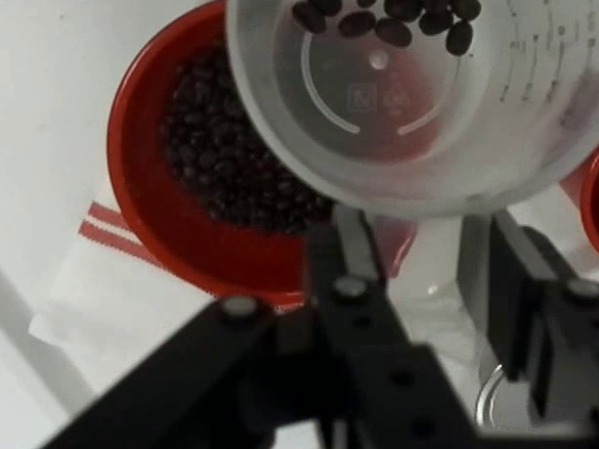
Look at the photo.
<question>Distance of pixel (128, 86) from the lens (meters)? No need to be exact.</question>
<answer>0.37 meters.</answer>
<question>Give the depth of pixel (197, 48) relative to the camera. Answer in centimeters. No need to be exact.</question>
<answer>38 centimeters.</answer>
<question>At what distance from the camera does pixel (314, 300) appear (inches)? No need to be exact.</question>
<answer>5 inches.</answer>
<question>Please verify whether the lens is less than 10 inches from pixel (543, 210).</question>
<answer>No.</answer>
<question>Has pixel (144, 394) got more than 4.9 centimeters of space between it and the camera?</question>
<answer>Yes.</answer>
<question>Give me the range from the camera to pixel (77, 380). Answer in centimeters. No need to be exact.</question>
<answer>50 centimeters.</answer>
